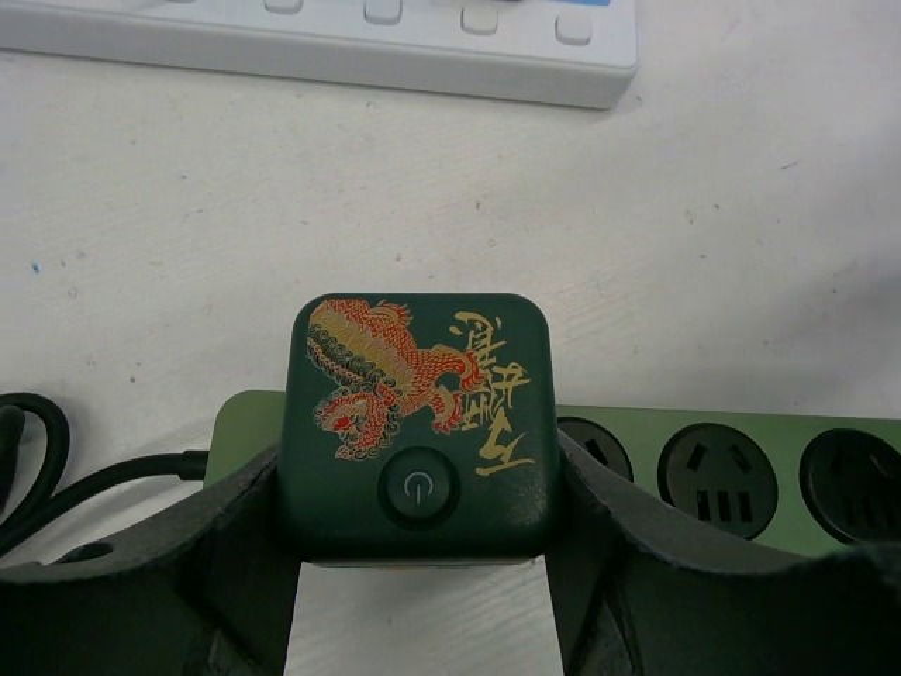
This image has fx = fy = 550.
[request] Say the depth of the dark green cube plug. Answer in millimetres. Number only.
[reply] 105
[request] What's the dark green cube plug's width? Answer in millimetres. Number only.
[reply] 54
